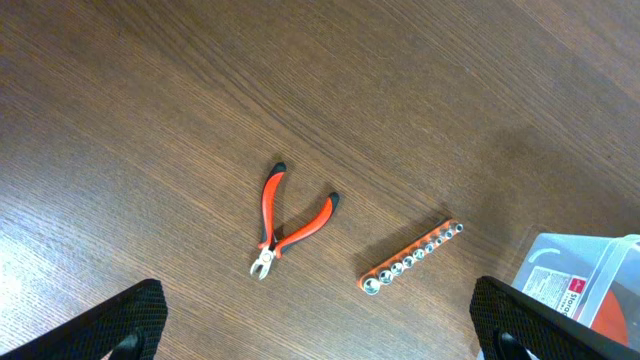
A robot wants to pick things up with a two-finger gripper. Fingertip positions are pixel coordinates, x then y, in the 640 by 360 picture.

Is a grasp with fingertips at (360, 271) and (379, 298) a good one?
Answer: No

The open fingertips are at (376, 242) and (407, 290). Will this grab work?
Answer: Yes

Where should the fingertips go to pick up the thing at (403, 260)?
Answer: [[403, 240], [420, 268]]

